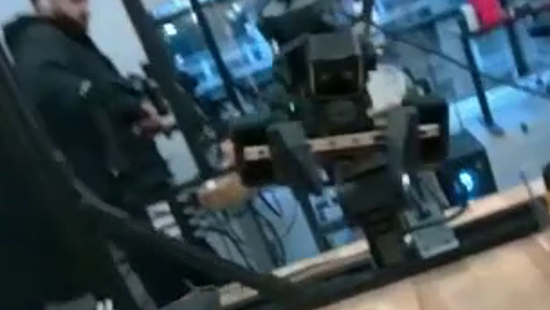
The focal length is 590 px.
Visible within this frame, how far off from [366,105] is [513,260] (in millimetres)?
304

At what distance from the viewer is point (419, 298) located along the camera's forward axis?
26.44 inches

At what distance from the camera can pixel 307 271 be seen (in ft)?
2.868

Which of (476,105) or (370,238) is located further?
(476,105)

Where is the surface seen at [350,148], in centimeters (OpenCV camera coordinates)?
(6.6, -0.5, 50.4)

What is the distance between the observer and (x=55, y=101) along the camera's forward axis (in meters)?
1.931

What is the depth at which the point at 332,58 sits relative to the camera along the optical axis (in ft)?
1.603

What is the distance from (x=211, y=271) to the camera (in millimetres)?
755

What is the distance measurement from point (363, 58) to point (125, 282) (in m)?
0.461

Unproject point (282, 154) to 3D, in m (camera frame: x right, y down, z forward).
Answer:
(0.008, 0.000, 0.493)

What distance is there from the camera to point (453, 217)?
2.568ft

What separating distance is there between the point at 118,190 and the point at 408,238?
133.0cm

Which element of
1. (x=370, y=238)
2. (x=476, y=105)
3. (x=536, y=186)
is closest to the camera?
(x=370, y=238)

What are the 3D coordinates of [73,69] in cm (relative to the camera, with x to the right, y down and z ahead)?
(-62.0, -26.1, 200.5)

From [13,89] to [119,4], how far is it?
164.0cm

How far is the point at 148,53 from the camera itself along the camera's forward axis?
7.204 ft

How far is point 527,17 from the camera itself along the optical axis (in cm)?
428.1

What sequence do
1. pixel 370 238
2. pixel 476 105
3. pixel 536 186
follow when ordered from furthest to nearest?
1. pixel 476 105
2. pixel 536 186
3. pixel 370 238

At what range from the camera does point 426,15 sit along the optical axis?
4384 millimetres

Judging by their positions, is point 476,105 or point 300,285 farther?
point 476,105

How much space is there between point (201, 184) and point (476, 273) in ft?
4.381

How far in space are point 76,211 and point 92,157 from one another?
1220 millimetres
